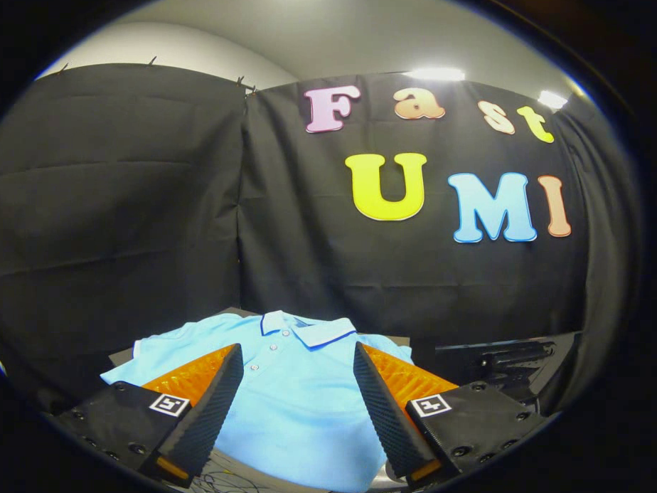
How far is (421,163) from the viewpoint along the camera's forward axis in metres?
0.83

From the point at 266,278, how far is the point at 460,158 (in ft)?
3.20

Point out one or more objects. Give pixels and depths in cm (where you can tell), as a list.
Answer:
- bench (110, 356)
- light blue polo shirt (291, 410): 16.8 cm

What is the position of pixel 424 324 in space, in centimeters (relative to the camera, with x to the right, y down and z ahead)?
(38.0, 34.1, 80.9)

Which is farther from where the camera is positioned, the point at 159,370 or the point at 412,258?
the point at 412,258

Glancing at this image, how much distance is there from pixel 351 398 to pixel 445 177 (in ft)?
2.92

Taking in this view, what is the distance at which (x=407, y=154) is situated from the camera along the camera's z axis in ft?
2.77

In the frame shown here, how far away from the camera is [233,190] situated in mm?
885

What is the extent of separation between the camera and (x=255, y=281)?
915 millimetres

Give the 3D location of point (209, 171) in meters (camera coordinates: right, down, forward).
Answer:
(-0.451, -0.339, 0.775)

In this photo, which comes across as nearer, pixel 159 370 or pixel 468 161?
pixel 159 370

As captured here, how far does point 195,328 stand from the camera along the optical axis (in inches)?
12.91

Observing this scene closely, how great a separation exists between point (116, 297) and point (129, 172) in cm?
44.7

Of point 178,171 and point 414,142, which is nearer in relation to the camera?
point 178,171

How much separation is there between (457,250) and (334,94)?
0.96 metres

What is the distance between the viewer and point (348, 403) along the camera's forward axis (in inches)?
7.04

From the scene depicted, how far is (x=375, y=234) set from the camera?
877 millimetres

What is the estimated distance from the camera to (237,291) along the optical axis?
90.3cm
